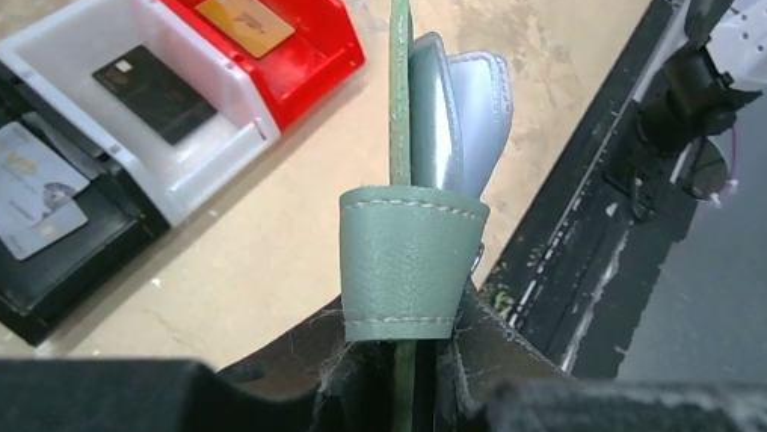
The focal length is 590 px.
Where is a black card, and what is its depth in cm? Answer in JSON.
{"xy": [172, 108], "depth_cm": 53.1}
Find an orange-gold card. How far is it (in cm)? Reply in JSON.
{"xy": [233, 9], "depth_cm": 59.8}
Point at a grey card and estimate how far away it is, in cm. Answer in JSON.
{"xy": [21, 174], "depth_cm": 46.8}
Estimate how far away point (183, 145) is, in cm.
52.1
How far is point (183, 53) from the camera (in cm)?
51.1
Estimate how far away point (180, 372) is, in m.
0.04
